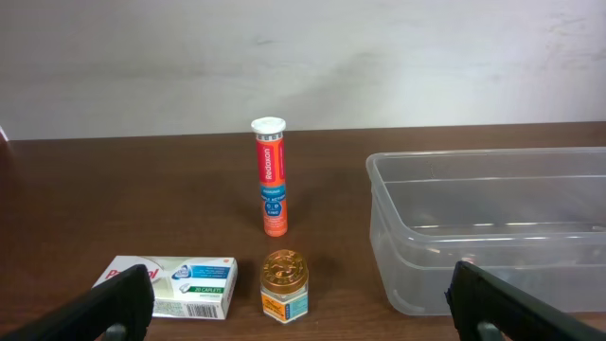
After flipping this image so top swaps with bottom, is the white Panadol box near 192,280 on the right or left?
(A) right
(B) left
(B) left
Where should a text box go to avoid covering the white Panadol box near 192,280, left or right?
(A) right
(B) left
(A) right
